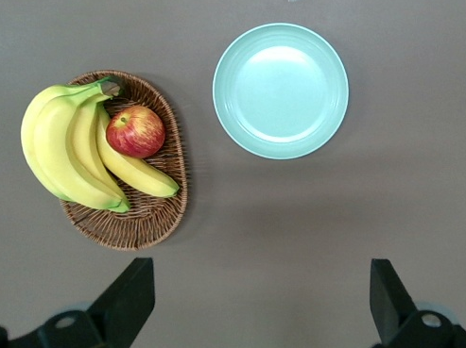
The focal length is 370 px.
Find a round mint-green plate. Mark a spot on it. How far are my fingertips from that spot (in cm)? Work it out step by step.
Where the fingertips would meet: pixel (263, 266), depth ≈ 16.4 cm
Round mint-green plate: pixel (280, 86), depth ≈ 55.2 cm
Ahead = object depth - fingertip depth = 55.2 - 16.4 = 38.8 cm
Right of the fingertips ≈ 0.1 cm
Down from the fingertips ≈ -12.6 cm
Total distance = √(ahead² + right² + down²) = √(38.8² + 0.1² + (-12.6)²) = 40.8 cm
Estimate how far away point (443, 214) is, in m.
0.570
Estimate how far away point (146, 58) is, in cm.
56.0
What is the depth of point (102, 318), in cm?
11.2
